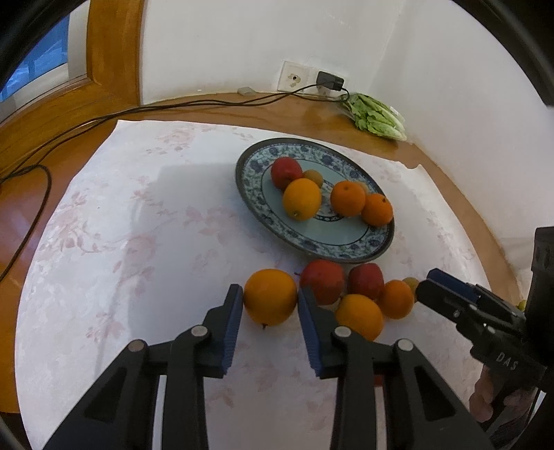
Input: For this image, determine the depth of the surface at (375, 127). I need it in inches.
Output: 16.8 inches
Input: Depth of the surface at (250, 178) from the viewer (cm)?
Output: 19.8 centimeters
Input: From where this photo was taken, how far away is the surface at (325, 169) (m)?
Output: 0.248 meters
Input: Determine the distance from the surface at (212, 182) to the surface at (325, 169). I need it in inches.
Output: 5.5 inches
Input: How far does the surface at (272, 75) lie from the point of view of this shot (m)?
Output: 0.408 meters
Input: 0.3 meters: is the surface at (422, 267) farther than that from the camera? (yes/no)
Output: No
